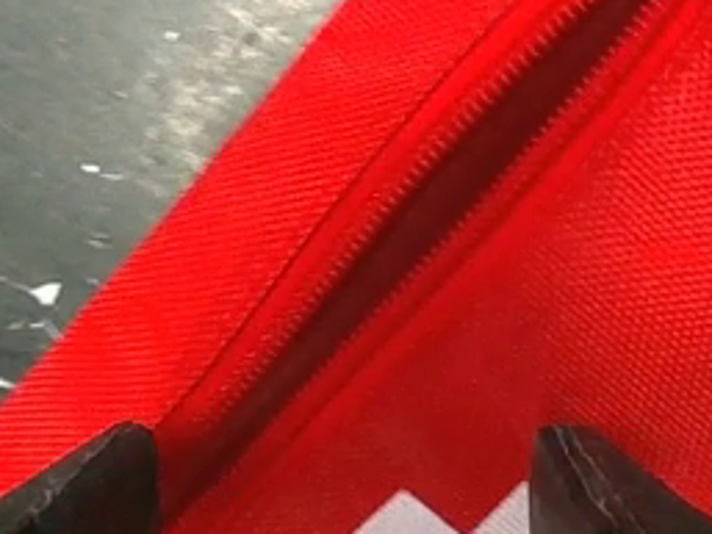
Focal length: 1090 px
<question>Please tell me the depth of the spot at column 574, row 242 as seen from the camera.</question>
<answer>6.1 inches</answer>
<question>Check whether the distance from the camera to the spot at column 666, row 112 exceeds 2.9 inches. (yes/no)</question>
<answer>Yes</answer>
<question>How far back from the lens is the spot at column 477, row 516?</question>
<answer>6.3 inches</answer>
<question>Estimate how far from the lens the spot at column 705, row 253 is.</question>
<answer>6.0 inches</answer>
